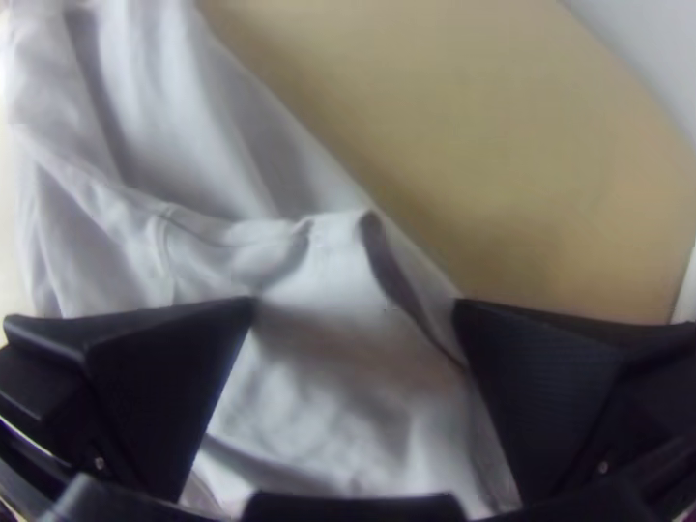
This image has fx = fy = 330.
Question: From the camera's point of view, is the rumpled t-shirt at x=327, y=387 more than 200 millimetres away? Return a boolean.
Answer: False

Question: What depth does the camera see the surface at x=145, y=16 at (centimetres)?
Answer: It's roughly 12.1 centimetres from the lens.

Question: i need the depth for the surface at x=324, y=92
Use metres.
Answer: The surface at x=324, y=92 sits about 0.155 metres away.

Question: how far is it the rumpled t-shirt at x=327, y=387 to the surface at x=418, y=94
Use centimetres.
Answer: Close to 14.7 centimetres.

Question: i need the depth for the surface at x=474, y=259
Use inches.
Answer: Estimated at 5.8 inches.

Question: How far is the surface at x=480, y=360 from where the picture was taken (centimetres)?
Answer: 9.0 centimetres, roughly.

